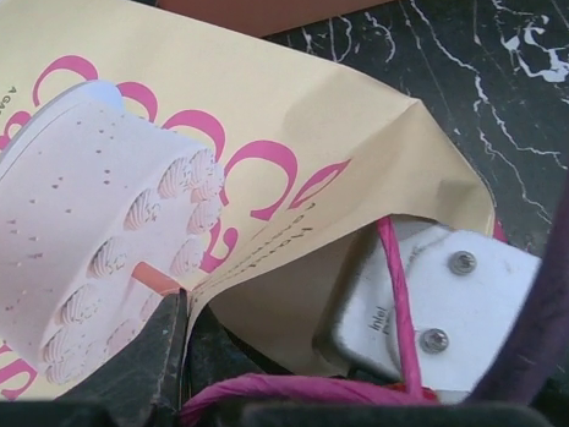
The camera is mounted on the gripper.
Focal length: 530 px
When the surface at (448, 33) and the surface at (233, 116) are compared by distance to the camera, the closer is the surface at (233, 116).
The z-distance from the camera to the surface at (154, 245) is 6.2 in.
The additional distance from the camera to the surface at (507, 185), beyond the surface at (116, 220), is 6.7 in.
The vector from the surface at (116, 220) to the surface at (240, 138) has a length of 2.2 in.
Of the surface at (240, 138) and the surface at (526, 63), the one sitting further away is the surface at (526, 63).
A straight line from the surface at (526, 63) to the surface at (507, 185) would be 3.1 in long.
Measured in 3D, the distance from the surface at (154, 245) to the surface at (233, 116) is 2.2 in.
